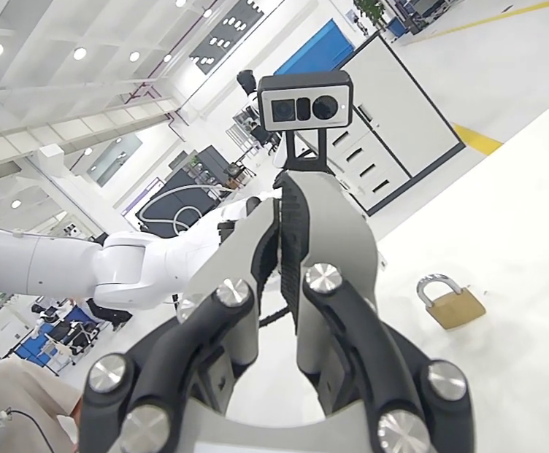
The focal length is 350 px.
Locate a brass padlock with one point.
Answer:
(450, 306)

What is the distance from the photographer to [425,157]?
7.775ft

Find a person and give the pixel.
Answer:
(9, 390)

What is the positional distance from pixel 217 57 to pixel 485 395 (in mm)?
7195

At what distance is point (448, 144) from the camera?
232.7 centimetres

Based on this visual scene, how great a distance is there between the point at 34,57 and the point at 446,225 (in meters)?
5.597

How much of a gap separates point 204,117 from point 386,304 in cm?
648.8

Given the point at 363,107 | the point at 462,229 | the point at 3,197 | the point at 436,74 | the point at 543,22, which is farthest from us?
the point at 3,197

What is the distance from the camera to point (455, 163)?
7.440 feet

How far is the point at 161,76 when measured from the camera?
6529mm

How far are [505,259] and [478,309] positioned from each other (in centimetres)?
7.0

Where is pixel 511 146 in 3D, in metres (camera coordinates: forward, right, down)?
(0.491, 0.345, -0.115)

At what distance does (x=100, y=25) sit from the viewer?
184.80 inches

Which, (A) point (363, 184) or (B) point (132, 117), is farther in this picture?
(B) point (132, 117)

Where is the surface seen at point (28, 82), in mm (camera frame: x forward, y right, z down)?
(4537, -3516, -2063)

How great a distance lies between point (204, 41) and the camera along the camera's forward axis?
6.402 meters

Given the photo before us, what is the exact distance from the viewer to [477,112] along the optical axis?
2506 millimetres

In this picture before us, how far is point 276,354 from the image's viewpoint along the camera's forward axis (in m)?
0.617

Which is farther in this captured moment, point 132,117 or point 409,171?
point 132,117
